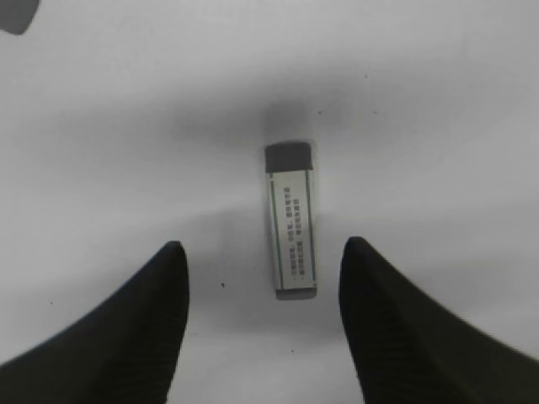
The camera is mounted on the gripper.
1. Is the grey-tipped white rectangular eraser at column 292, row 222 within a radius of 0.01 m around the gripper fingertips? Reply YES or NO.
NO.
